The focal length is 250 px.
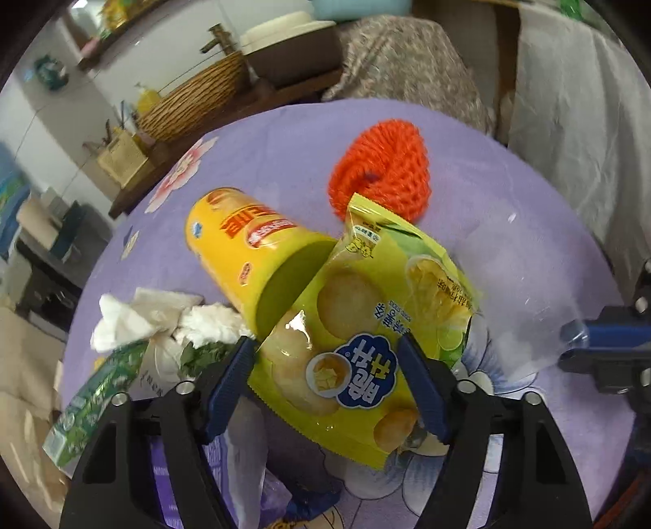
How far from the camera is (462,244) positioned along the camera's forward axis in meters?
0.15

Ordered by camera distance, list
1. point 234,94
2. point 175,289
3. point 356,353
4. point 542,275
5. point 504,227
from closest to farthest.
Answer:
point 356,353 < point 542,275 < point 504,227 < point 175,289 < point 234,94

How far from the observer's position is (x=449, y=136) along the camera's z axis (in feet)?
0.66

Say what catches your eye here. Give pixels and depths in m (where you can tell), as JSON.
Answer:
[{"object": "yellow chip bag", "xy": [358, 324], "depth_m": 0.108}, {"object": "green carton", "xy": [98, 398]}, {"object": "yellow canister", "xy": [244, 244], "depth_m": 0.123}, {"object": "orange foam net", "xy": [383, 170]}, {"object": "purple wrapper", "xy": [214, 463]}]

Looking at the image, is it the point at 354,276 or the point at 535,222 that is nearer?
the point at 354,276

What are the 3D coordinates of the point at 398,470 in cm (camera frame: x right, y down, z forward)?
(4.0, 11.0, 10.2)

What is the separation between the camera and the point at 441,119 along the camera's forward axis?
8.37 inches

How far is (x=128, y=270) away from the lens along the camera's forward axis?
241 millimetres

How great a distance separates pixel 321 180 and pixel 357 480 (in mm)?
229

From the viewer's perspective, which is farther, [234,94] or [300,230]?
[234,94]

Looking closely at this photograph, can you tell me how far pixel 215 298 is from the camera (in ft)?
0.63

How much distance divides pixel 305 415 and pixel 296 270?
0.227 ft

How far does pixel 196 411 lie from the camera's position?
0.208 ft

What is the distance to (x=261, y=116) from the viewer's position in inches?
11.84

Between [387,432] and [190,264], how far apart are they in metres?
0.21

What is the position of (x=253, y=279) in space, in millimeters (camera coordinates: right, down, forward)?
(-34, 3, 112)

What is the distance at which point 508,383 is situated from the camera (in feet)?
0.35

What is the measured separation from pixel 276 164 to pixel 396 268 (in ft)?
0.62
